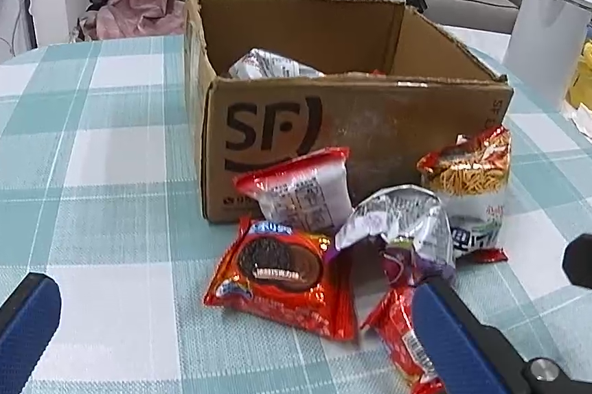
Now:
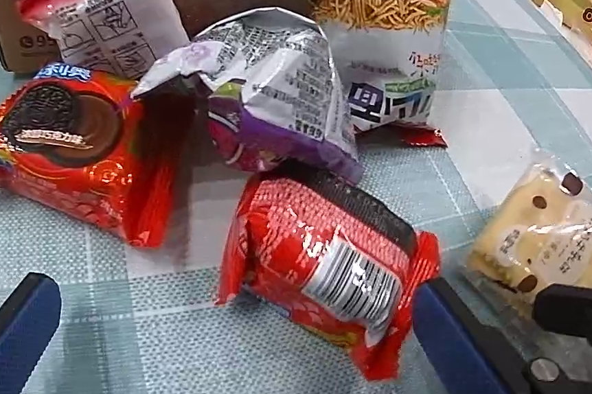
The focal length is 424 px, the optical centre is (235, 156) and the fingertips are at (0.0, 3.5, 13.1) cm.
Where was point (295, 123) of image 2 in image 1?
[435, 257]
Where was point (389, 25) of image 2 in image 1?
[475, 192]
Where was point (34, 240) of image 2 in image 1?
[259, 340]
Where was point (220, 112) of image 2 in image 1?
[392, 254]
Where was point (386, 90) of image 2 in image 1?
[472, 231]
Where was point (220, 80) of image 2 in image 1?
[390, 236]
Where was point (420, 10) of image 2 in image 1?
[493, 178]
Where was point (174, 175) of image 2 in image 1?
[348, 292]
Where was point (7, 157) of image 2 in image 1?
[246, 287]
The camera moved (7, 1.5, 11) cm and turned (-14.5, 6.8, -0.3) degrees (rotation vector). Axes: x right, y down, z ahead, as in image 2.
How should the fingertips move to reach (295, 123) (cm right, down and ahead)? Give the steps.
Match in image 1: (435, 257)
Lens distortion: too large to triangulate
Depth ~ 13.6 cm
Right of the camera = (x - centre x) * depth / focal length = (295 - 235) * 13.6 / 424 = 1.9 cm
Down from the camera = (y - centre y) * depth / focal length = (123 - 156) * 13.6 / 424 = -1.1 cm
From the fingertips = (right, down, depth) - fingertips = (1.9, -1.1, 13.6) - (0.0, 3.5, 13.1) = (1.9, -4.6, 0.5) cm
Between the fingers? no
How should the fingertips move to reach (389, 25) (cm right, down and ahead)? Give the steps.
Match in image 1: (475, 192)
Lens distortion: too large to triangulate
Depth ~ 17.9 cm
Right of the camera ~ 7.1 cm
Down from the camera ~ -6.0 cm
From the fingertips = (right, down, depth) - fingertips = (7.1, -6.0, 17.9) - (0.0, 3.5, 13.1) = (7.1, -9.5, 4.8) cm
Between the fingers? no
